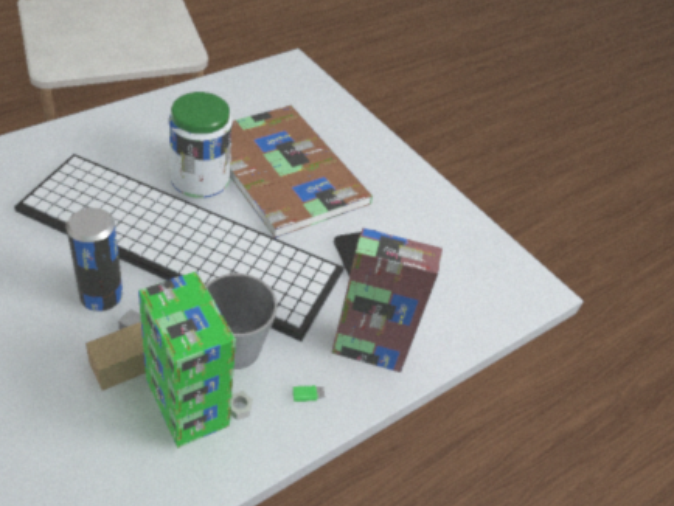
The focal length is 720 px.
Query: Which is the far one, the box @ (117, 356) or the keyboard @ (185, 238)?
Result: keyboard
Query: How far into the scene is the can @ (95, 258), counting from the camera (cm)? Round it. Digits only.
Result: 78
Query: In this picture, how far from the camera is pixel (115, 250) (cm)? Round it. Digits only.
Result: 80
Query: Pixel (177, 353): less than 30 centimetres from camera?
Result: No.
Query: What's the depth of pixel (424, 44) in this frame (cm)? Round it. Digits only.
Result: 285
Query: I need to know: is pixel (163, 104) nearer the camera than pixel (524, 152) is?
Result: Yes.
